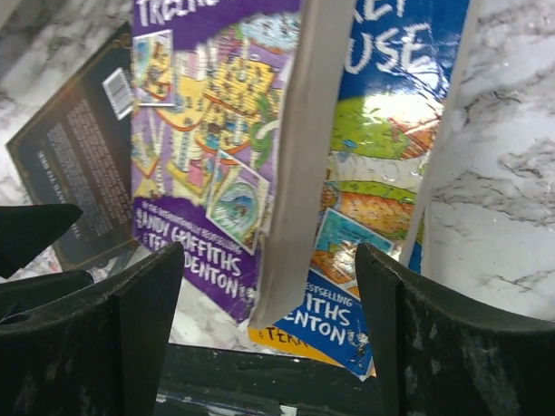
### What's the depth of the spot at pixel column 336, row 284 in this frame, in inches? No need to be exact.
7in

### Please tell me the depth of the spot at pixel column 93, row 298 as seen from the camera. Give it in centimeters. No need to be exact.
9cm

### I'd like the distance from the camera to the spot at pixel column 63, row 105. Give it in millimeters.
293mm

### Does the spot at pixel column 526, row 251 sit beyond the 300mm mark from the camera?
no

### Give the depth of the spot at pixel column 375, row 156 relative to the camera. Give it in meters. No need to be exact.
0.16m

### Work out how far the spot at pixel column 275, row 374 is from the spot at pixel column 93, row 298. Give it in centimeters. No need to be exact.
24cm

